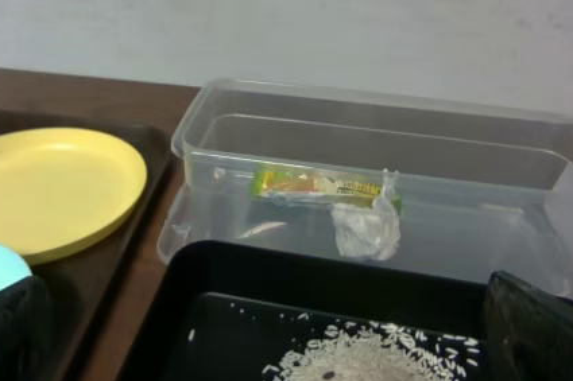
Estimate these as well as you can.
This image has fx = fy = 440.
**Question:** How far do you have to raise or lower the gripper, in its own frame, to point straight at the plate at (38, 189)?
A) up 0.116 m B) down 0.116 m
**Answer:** B) down 0.116 m

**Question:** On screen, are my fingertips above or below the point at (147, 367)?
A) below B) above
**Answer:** B) above

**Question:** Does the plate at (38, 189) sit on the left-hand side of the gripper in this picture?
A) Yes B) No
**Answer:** A) Yes

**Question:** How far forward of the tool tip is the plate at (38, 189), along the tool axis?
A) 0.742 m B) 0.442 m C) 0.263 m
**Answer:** C) 0.263 m

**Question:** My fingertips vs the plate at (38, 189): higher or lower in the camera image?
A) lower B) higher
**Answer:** A) lower

